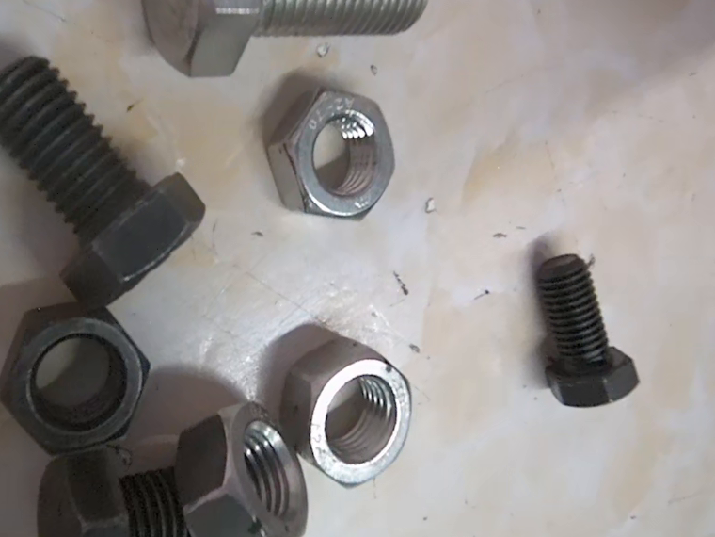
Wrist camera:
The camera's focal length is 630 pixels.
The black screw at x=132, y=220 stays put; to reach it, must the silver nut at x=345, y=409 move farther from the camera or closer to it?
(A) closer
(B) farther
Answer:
A
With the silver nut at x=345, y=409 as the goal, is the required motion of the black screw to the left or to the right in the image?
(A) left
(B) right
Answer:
B
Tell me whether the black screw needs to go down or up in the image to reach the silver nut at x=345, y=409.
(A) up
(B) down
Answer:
B
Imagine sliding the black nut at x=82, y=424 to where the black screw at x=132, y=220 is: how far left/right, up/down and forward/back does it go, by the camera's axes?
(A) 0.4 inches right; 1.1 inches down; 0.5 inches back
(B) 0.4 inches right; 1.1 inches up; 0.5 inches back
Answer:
B
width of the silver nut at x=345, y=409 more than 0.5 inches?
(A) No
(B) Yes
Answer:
B
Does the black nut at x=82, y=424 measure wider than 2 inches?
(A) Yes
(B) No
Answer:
B
